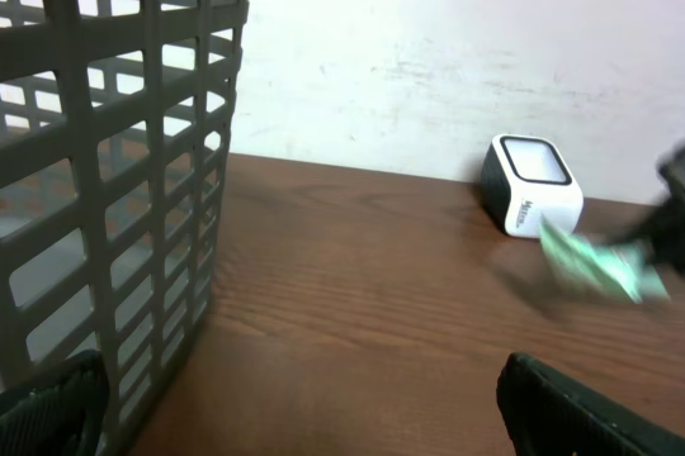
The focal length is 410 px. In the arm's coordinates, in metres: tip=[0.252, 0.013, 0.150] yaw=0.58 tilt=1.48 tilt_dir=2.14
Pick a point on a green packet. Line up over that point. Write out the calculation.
Green packet: pixel (606, 270)
Going straight down, the gripper lands: below the image
Offset right in the image ≈ 0.241 m
Offset up in the image ≈ 0.179 m
Image right, in the arm's axes = (cos(yaw), sin(yaw)) = (cos(0.58), sin(0.58)) = (0.836, 0.548)
Image up, in the arm's axes = (-sin(yaw), cos(yaw)) = (-0.548, 0.836)
Move = offset right × image right + offset up × image up = 0.241 × (0.836, 0.548) + 0.179 × (-0.548, 0.836) = (0.103, 0.282) m
New position = tip + move = (0.252, 0.013) + (0.103, 0.282) = (0.355, 0.295) m
Length of the move = √(0.103² + 0.282²) = 0.300 m
Already lined up (within 0.02 m)? 0.300 ≥ 0.02, so no
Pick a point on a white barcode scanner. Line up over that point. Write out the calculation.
White barcode scanner: pixel (530, 189)
Going straight down, the gripper lands: below the image
Offset right in the image ≈ 0.269 m
Offset up in the image ≈ 0.347 m
Image right, in the arm's axes = (cos(yaw), sin(yaw)) = (cos(0.58), sin(0.58)) = (0.836, 0.548)
Image up, in the arm's axes = (-sin(yaw), cos(yaw)) = (-0.548, 0.836)
Move = offset right × image right + offset up × image up = 0.269 × (0.836, 0.548) + 0.347 × (-0.548, 0.836) = (0.035, 0.438) m
New position = tip + move = (0.252, 0.013) + (0.035, 0.438) = (0.287, 0.451) m
Length of the move = √(0.035² + 0.438²) = 0.439 m
Already lined up (within 0.02 m)? 0.439 ≥ 0.02, so no
